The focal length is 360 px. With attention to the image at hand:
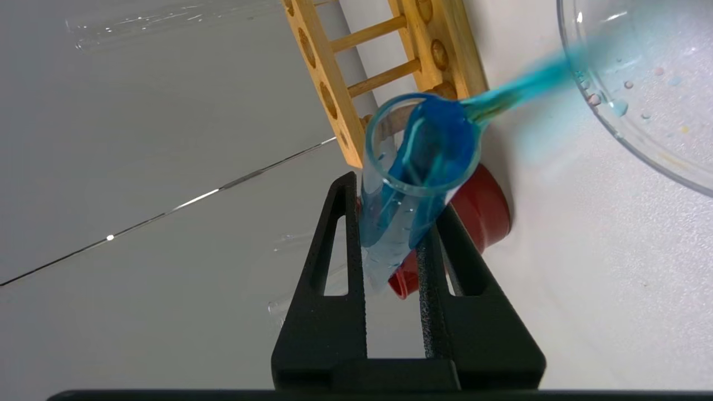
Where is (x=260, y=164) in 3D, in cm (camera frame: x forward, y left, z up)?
(40.9, 10.5, 3.8)

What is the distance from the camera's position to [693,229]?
5.22 inches

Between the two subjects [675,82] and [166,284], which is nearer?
[675,82]

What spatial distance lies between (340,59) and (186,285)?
0.32 metres

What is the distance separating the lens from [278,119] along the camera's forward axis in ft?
1.32

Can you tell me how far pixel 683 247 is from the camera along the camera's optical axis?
14.0 cm

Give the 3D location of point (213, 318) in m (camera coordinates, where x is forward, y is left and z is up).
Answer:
(0.433, 0.169, -0.147)

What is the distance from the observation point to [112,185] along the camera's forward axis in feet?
1.23

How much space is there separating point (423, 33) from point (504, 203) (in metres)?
0.12

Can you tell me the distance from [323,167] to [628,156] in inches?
12.57

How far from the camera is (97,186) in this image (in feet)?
1.22

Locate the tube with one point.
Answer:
(418, 167)

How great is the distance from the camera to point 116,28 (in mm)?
346

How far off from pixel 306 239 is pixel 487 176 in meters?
0.25

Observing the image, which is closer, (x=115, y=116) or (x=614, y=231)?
(x=614, y=231)

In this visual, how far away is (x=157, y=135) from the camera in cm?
37.6

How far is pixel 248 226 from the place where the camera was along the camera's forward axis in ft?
1.38

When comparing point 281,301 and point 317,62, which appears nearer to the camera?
point 317,62
